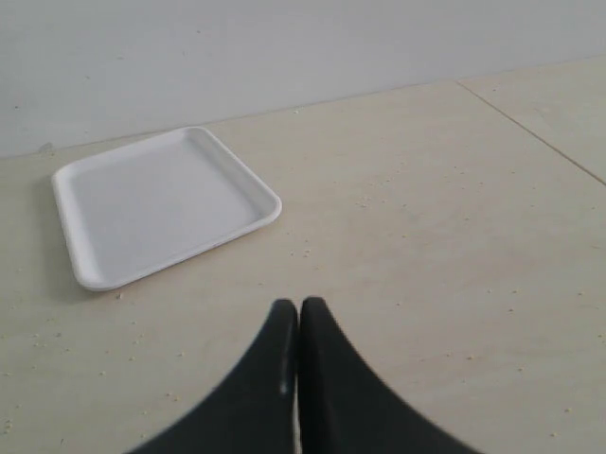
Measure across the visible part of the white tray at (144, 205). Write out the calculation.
Physical size: about 19.9 cm
Edges: (64, 234), (252, 172)
Size in the image = sqrt((252 - 64)^2 + (234 - 172)^2) = 198 px
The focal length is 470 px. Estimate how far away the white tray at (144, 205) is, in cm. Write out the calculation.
Distance from the camera = focal length * physical size / size in the image = 470 * 19.9 / 198 = 47.2 cm
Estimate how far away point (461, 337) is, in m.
0.325
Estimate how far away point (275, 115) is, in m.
0.672
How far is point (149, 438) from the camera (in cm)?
28.8
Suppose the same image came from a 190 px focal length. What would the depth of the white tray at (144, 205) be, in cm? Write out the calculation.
Distance from the camera = focal length * physical size / size in the image = 190 * 19.9 / 198 = 19.1 cm
